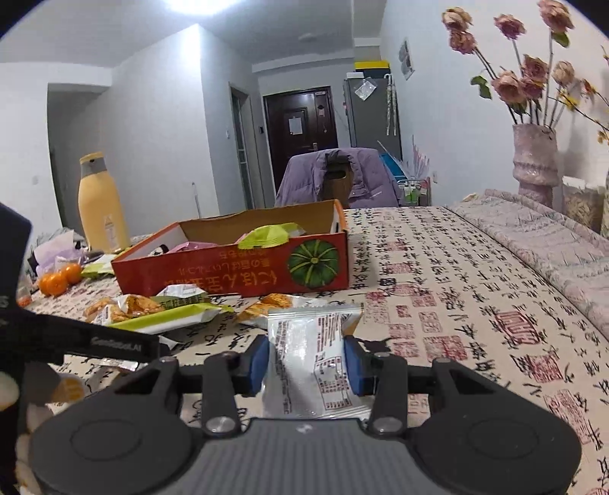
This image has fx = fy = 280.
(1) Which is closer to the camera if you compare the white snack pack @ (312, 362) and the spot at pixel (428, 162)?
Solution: white snack pack @ (312, 362)
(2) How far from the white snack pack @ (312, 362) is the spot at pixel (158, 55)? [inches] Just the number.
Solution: 144.8
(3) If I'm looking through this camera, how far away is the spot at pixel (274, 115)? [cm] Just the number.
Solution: 435.0
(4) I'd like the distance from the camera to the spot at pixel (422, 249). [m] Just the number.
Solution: 0.423
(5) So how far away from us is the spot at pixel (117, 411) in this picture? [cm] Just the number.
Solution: 5.1
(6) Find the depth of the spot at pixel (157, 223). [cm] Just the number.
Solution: 300.2
